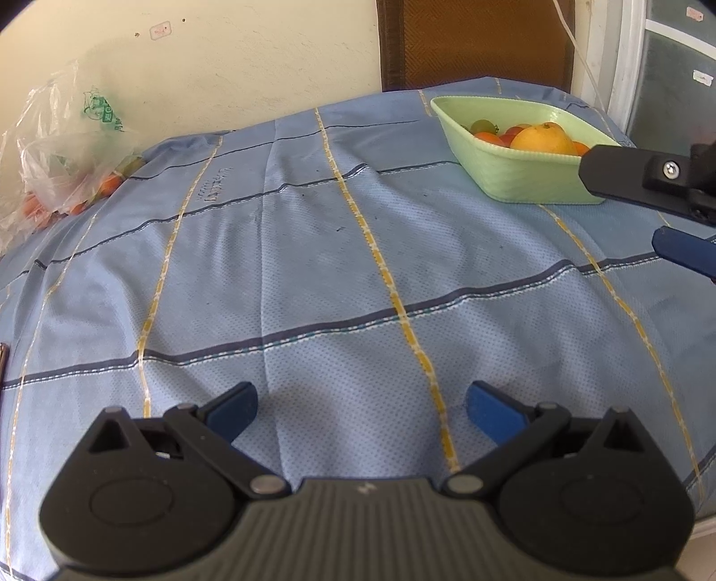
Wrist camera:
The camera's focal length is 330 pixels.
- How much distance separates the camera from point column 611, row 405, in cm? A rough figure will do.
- 13 cm.
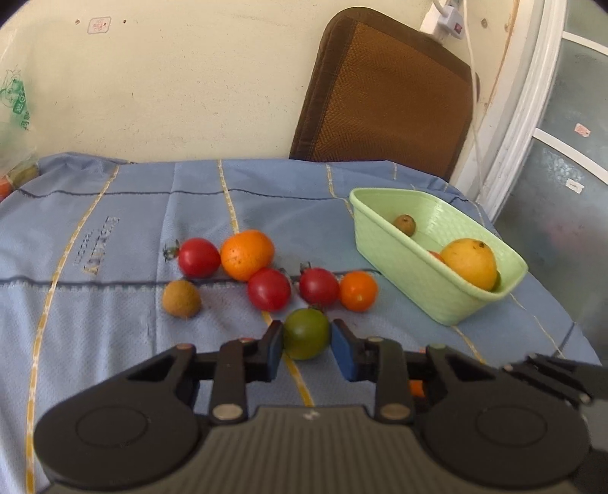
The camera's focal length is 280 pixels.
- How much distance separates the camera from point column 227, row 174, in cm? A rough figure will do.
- 36 cm.
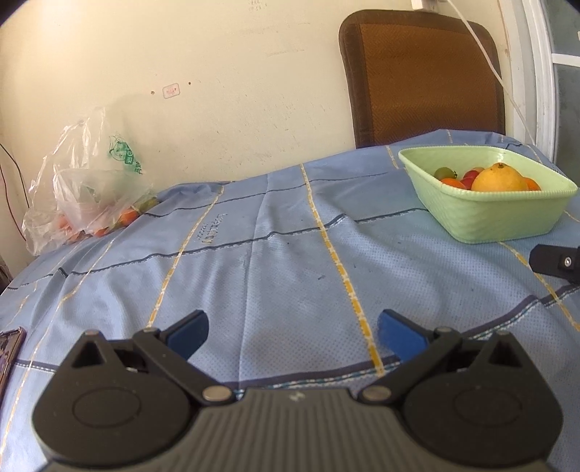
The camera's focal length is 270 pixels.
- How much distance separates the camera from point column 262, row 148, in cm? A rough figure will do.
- 48 cm.
